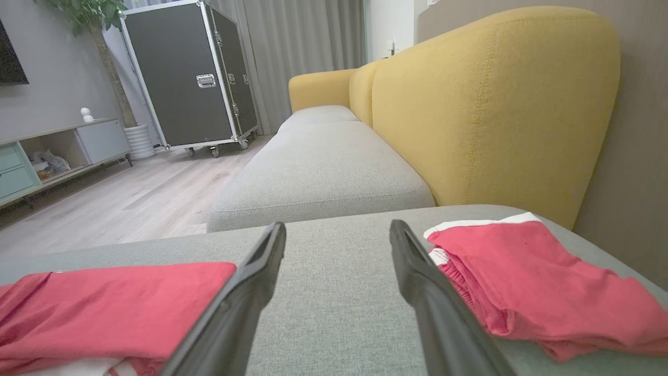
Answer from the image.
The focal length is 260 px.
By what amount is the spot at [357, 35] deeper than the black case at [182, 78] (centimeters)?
91.7

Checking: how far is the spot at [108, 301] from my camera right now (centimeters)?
22.1

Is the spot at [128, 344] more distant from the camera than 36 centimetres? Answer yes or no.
no

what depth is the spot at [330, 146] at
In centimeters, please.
91.8

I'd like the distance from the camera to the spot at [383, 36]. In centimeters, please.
226.8

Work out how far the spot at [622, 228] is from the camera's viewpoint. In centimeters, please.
50.0

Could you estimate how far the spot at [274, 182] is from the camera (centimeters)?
65.1

